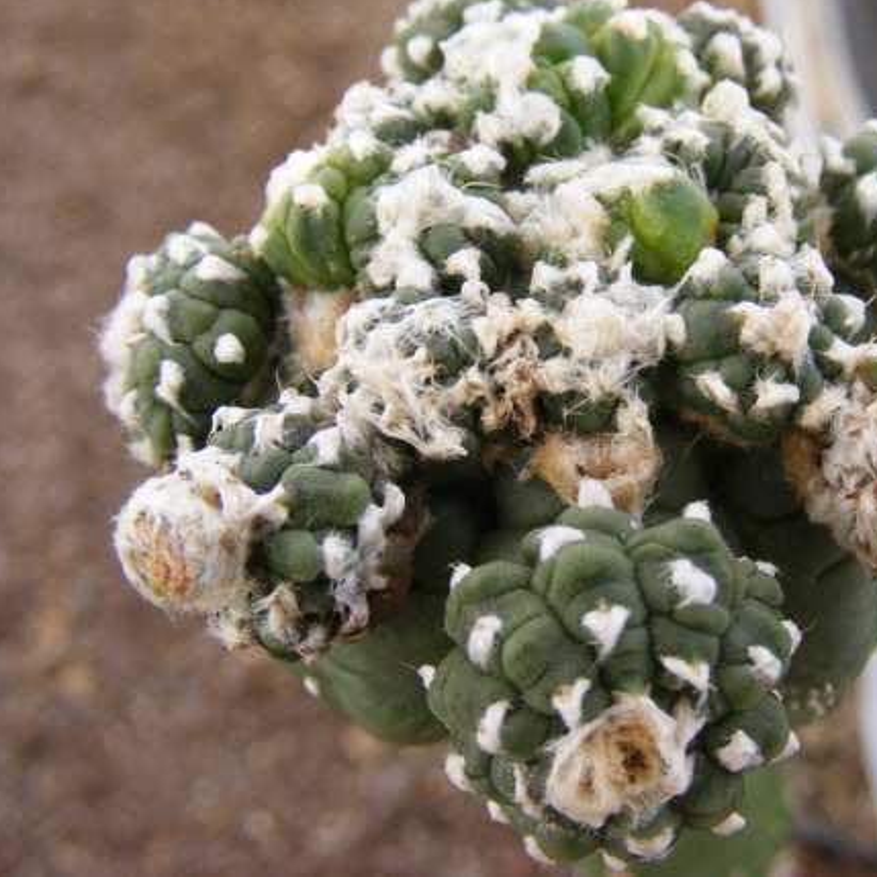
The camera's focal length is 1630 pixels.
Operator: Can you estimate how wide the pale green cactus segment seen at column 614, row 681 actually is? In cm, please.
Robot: I'd put it at 2.8 cm.
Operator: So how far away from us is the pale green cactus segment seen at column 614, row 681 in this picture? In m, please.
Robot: 0.121 m, roughly.
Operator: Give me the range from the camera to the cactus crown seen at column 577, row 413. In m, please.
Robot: Looks like 0.136 m.
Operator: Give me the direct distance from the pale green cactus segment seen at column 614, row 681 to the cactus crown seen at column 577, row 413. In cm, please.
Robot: That's roughly 2.5 cm.
